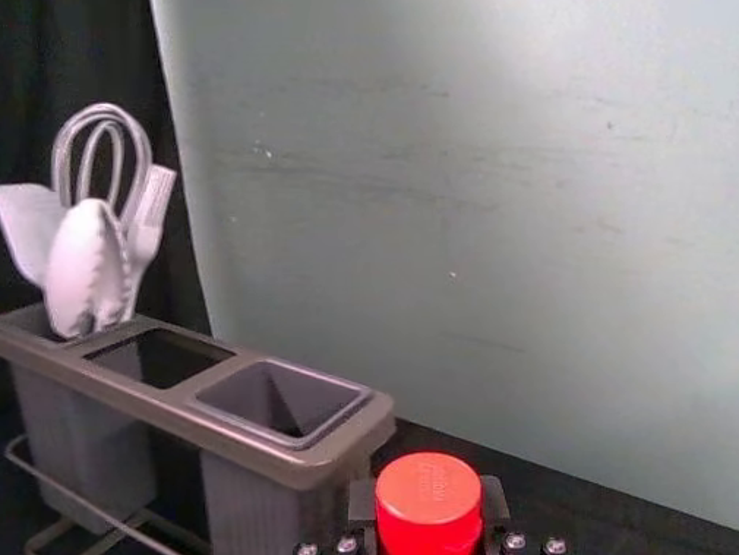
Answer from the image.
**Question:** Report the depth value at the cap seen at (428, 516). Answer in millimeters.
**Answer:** 129

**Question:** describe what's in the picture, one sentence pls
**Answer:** A utensil holder with three slots, with white utensils and tongs in the far left one, stands on a dark surface in front of a pale panel, with a round red part at the bottom edge.

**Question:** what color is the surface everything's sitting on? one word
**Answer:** Black

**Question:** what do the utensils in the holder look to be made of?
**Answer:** Mostly white plastic

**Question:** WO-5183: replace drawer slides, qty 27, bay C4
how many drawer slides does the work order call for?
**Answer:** 27 drawer slides

